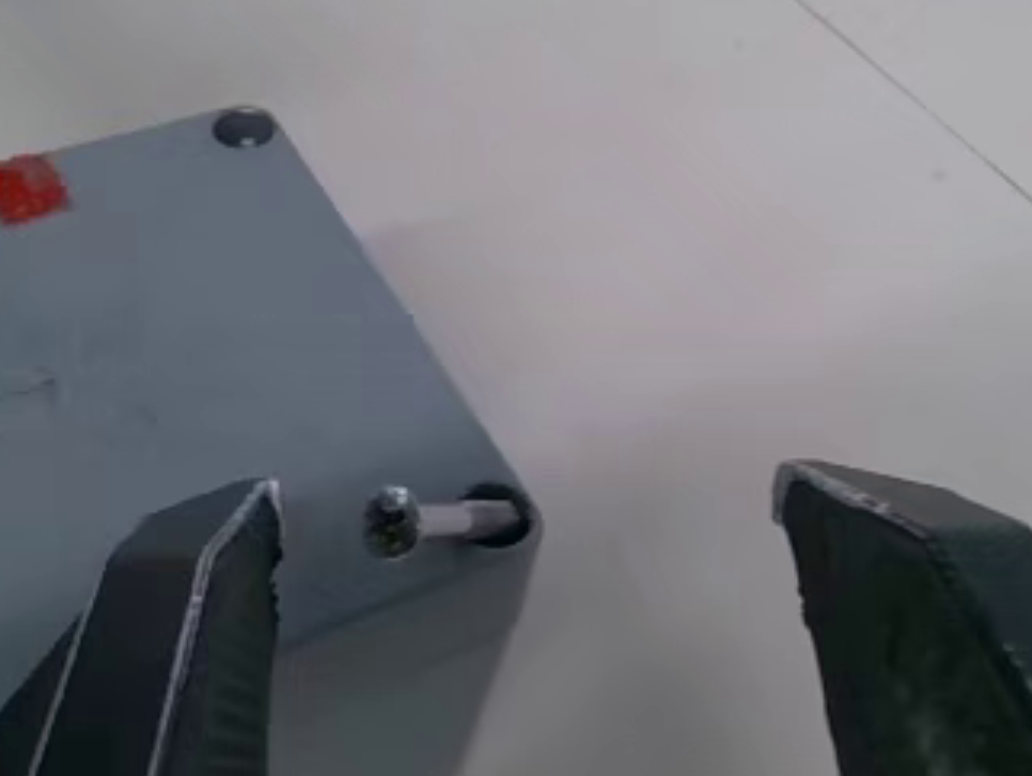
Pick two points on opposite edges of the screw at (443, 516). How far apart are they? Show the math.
Physical span ≈ 1.5 cm
Opposite edges: (362, 526), (524, 507)
Apparent span = sqrt((524 - 362)^2 + (526 - 507)^2) = 163 px
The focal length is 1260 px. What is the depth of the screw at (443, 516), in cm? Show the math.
Depth = focal length * physical span / apparent span = 1260 * 1.5 / 163 = 11.6 cm
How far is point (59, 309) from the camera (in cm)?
13.2
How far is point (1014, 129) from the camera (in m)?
0.257
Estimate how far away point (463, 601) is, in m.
0.118
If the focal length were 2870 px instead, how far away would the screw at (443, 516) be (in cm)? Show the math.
Depth = focal length * physical span / apparent span = 2870 * 1.5 / 163 = 26.4 cm
